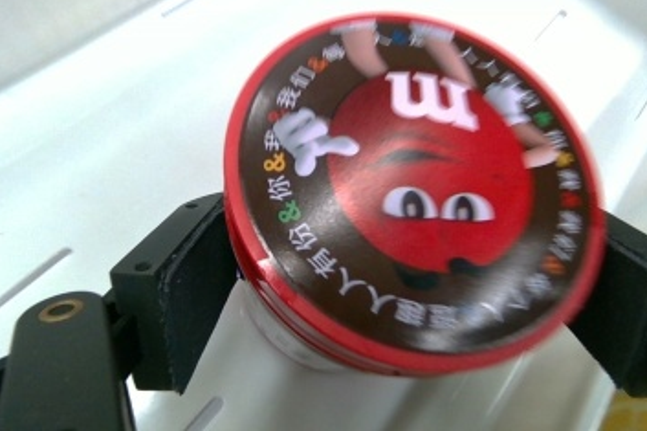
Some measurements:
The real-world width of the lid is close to 2.2 inches.
